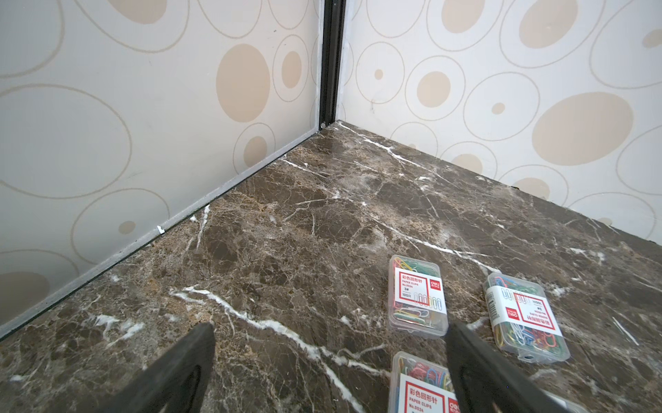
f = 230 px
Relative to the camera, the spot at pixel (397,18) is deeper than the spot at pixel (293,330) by 192 mm.
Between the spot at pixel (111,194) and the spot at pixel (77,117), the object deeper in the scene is the spot at pixel (111,194).
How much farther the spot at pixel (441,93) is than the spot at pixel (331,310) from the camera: 195 mm.
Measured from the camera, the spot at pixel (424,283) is 233 mm away.
